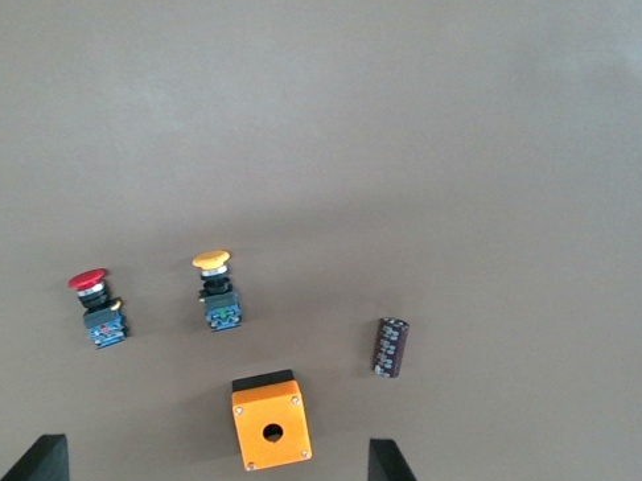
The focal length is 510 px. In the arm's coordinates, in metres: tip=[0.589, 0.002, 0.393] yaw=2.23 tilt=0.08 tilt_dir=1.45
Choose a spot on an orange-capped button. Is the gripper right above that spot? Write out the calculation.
Orange-capped button: at (217, 288)
Where the gripper would land: (222, 262)
Offset right in the image ≈ -0.006 m
Offset up in the image ≈ -0.029 m
Image right, in the arm's axes = (cos(yaw), sin(yaw)) = (cos(2.23), sin(2.23)) = (-0.612, 0.790)
Image up, in the arm's axes = (-sin(yaw), cos(yaw)) = (-0.790, -0.612)
Move = offset right · image right + offset up · image up = -0.006 · (-0.612, 0.790) + (-0.029) · (-0.790, -0.612) = (0.027, 0.013) m
Target = tip + move = (0.589, 0.002) + (0.027, 0.013) = (0.616, 0.015) m
Length of the move = √(0.027² + 0.013²) = 0.030 m
Lined up (within 0.02 m)? 0.030 ≥ 0.02, so no
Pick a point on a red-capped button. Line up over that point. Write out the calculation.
Red-capped button: at (95, 304)
Where the gripper would land: (222, 262)
Offset right in the image ≈ -0.131 m
Offset up in the image ≈ -0.042 m
Image right, in the arm's axes = (cos(yaw), sin(yaw)) = (cos(2.23), sin(2.23)) = (-0.612, 0.790)
Image up, in the arm's axes = (-sin(yaw), cos(yaw)) = (-0.790, -0.612)
Move = offset right · image right + offset up · image up = -0.131 · (-0.612, 0.790) + (-0.042) · (-0.790, -0.612) = (0.113, -0.078) m
Target = tip + move = (0.589, 0.002) + (0.113, -0.078) = (0.702, -0.076) m
Length of the move = √(0.113² + (-0.078)²) = 0.137 m
Lined up already (within 0.02 m)? 0.137 ≥ 0.02, so no
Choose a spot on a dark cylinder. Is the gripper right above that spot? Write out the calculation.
Dark cylinder: at (390, 346)
Where the gripper would land: (222, 262)
Offset right in the image ≈ 0.182 m
Offset up in the image ≈ -0.100 m
Image right, in the arm's axes = (cos(yaw), sin(yaw)) = (cos(2.23), sin(2.23)) = (-0.612, 0.790)
Image up, in the arm's axes = (-sin(yaw), cos(yaw)) = (-0.790, -0.612)
Move = offset right · image right + offset up · image up = 0.182 · (-0.612, 0.790) + (-0.100) · (-0.790, -0.612) = (-0.032, 0.205) m
Target = tip + move = (0.589, 0.002) + (-0.032, 0.205) = (0.557, 0.207) m
Length of the move = √((-0.032)² + 0.205²) = 0.207 m
Lined up (within 0.02 m)? 0.207 ≥ 0.02, so no
